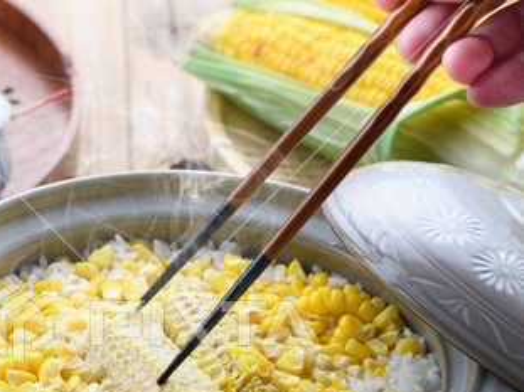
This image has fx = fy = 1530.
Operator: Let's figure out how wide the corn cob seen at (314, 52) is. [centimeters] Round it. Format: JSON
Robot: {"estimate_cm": 5}
